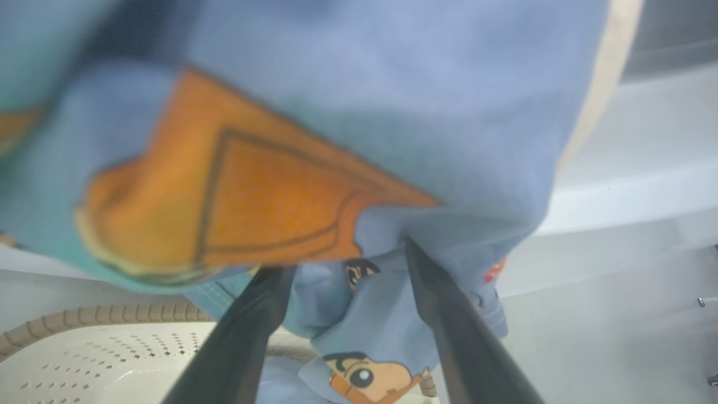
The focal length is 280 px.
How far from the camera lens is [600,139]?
0.114 meters

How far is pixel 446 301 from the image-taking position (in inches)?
2.92

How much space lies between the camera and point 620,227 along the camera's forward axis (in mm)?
158

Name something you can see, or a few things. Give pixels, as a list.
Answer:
- clothes (337, 112)

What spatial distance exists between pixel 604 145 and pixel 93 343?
304 mm

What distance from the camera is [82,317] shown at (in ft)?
0.462

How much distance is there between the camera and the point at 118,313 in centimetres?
15.0

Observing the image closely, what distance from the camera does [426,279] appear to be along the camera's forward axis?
0.083 metres

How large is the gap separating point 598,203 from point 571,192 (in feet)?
0.050

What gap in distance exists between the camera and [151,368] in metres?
0.232

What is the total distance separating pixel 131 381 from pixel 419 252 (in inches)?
11.42

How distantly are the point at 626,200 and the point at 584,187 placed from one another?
2.4 cm

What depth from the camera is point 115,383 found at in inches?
8.66

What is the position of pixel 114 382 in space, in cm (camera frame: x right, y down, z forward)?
(-20.5, 15.8, 22.0)

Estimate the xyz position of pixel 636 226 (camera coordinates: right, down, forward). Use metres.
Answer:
(0.167, 0.019, 0.159)
